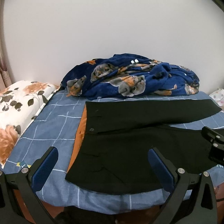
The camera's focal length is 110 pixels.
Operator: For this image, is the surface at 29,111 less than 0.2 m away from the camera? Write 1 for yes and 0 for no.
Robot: 0
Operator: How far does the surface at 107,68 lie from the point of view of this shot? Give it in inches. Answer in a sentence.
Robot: The distance from the camera to the surface at 107,68 is 20 in.
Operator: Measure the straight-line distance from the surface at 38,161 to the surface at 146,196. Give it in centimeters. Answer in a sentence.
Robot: The direct distance between the surface at 38,161 and the surface at 146,196 works out to 24 cm.
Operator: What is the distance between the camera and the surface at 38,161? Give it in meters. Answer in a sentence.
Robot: The surface at 38,161 is at a depth of 0.07 m.
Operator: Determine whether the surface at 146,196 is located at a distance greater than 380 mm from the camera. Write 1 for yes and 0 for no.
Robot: 0
